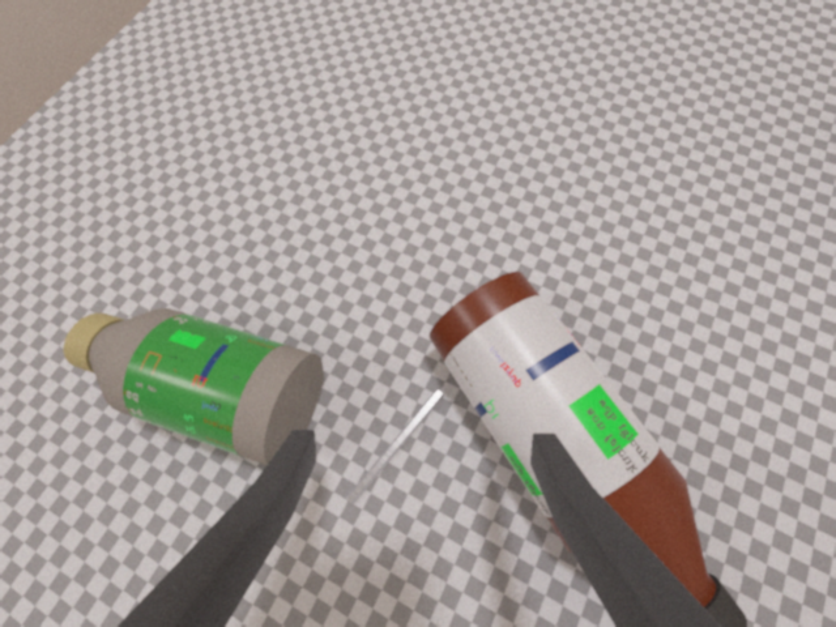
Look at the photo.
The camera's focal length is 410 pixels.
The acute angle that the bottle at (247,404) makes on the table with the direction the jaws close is 17°.
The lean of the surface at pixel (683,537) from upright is 58°.
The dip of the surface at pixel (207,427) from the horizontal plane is 46°.
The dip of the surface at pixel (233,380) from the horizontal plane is 5°.
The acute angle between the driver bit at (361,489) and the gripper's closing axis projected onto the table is 50°.
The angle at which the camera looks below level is 70°.
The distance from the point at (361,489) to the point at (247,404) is 3 inches.
